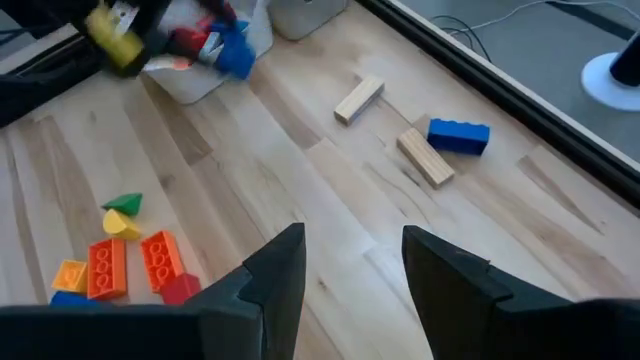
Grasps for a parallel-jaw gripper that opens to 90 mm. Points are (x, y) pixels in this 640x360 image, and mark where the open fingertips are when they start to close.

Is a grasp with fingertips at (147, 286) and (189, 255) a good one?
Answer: Yes

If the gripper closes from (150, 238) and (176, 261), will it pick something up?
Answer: No

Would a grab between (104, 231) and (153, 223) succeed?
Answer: Yes

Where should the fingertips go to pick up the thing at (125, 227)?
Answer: [[100, 238], [156, 224]]

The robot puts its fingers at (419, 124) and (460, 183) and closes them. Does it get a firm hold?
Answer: Yes

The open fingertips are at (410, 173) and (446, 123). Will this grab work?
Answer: Yes

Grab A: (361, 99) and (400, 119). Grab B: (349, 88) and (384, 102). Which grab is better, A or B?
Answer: B

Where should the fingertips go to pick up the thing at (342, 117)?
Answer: [[338, 126], [389, 86]]

